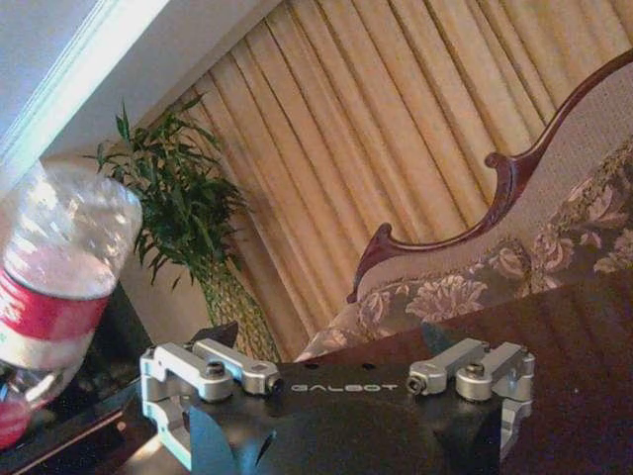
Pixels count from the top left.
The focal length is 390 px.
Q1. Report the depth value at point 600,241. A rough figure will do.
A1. Roughly 1.2 m from the viewpoint.

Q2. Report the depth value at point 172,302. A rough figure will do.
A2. Roughly 2.9 m from the viewpoint.

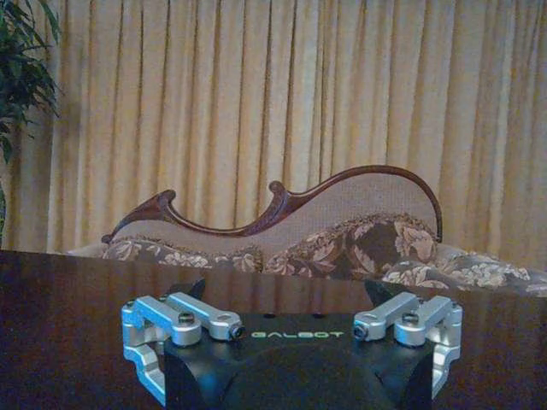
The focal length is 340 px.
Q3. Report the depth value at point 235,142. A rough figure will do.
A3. Roughly 2.2 m from the viewpoint.

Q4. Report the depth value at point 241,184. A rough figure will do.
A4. Roughly 2.2 m from the viewpoint.

